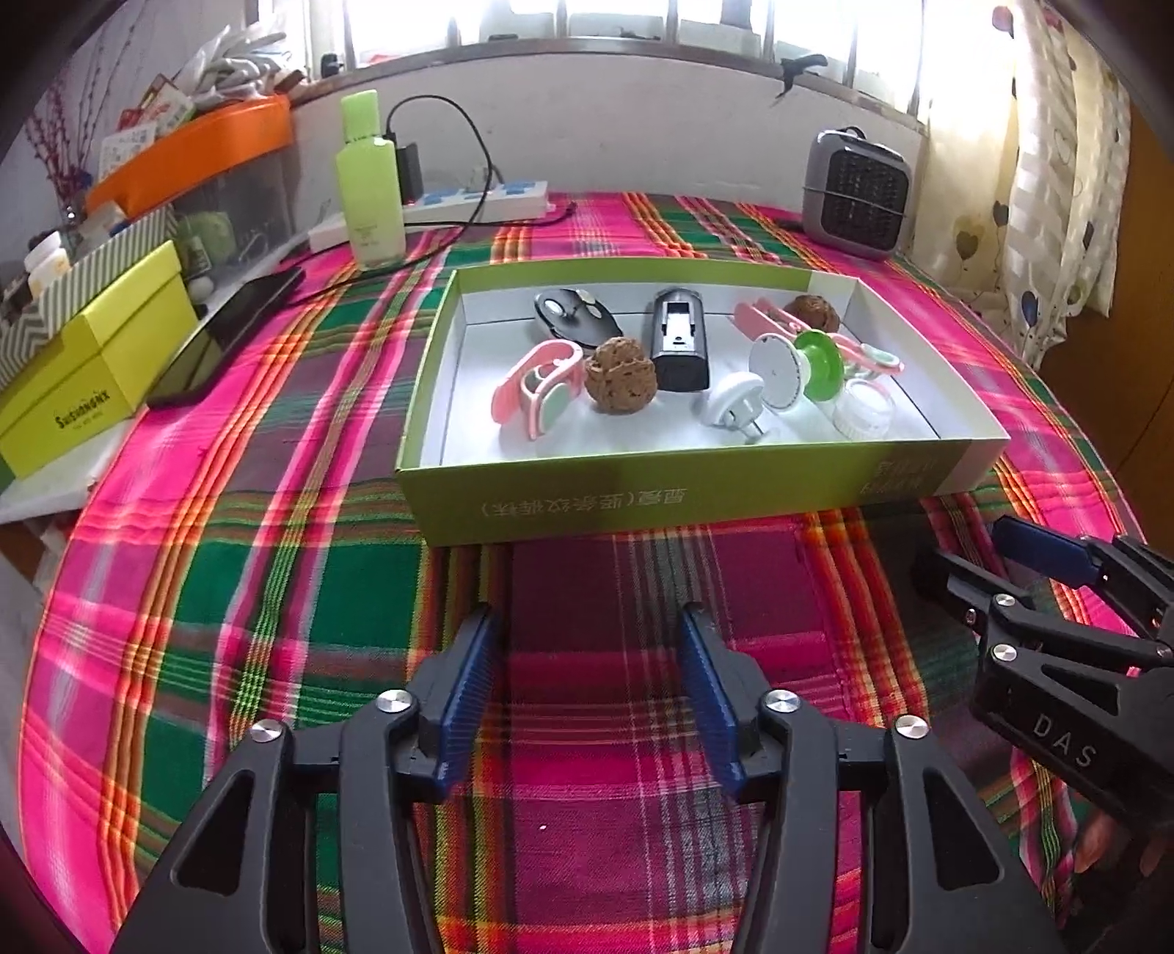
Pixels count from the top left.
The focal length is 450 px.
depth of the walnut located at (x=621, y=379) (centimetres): 16.0
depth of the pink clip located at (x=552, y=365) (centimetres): 17.8
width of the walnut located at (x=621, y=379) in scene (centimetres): 2.6
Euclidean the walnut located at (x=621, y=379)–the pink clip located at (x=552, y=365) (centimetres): 3.4
